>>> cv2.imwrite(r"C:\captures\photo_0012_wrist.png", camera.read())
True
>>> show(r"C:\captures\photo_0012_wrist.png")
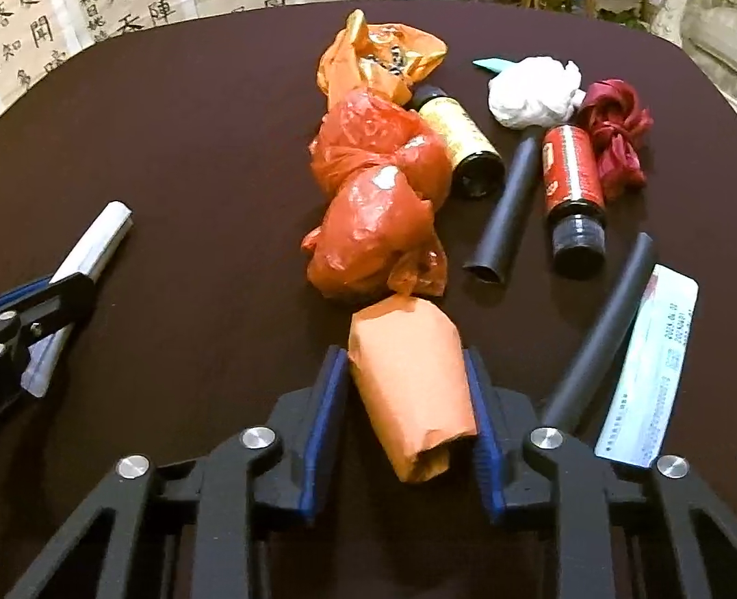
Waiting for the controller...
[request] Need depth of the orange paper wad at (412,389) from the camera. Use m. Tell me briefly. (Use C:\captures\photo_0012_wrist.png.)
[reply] 0.10 meters or so.
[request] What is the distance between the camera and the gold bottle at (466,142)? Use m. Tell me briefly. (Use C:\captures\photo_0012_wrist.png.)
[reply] Looks like 0.16 meters.
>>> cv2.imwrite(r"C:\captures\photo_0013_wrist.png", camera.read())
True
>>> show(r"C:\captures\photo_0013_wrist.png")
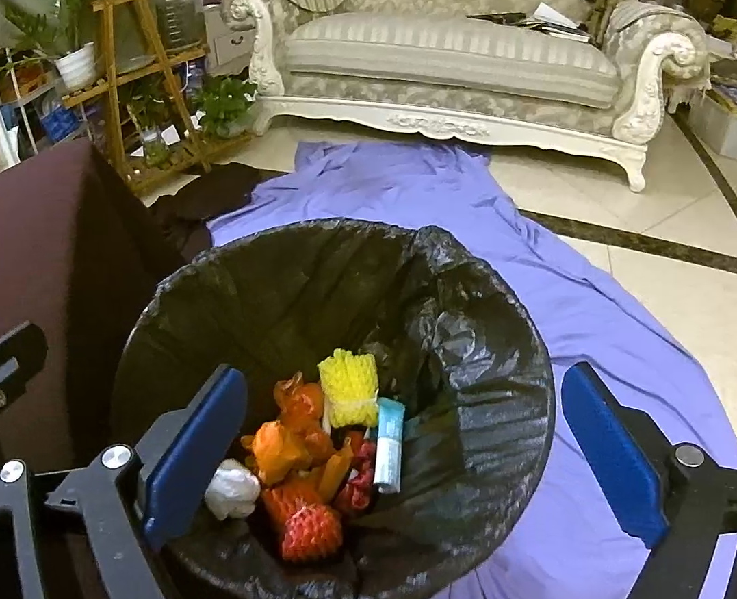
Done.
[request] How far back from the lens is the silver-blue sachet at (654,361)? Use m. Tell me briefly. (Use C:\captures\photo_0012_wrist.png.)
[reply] Looks like 0.11 meters.
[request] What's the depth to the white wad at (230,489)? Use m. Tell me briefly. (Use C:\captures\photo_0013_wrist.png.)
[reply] Roughly 0.25 meters.
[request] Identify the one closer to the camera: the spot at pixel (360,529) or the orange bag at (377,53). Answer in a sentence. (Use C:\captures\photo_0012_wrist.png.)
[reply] That would be the spot at pixel (360,529).
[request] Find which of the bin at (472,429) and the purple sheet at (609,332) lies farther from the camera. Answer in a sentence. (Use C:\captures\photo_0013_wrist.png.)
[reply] The purple sheet is deeper.
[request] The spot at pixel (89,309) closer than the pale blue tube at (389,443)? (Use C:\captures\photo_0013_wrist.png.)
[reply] yes
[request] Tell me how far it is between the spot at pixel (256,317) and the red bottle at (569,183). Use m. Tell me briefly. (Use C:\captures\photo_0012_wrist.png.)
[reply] About 0.13 meters.
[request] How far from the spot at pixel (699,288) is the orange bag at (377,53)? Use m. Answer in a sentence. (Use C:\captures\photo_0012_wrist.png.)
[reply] I'd say 0.19 meters.
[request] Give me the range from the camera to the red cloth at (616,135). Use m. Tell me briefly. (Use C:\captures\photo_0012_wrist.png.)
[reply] Depth: 0.16 meters.
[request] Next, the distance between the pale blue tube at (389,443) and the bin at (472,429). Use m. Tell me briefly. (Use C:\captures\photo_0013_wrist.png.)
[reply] Looks like 0.09 meters.
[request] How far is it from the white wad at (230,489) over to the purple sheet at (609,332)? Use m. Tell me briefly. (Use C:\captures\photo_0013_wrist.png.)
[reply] About 0.91 meters apart.
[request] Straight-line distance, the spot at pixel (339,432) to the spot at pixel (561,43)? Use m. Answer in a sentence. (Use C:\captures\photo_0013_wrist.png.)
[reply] The distance is about 1.39 meters.
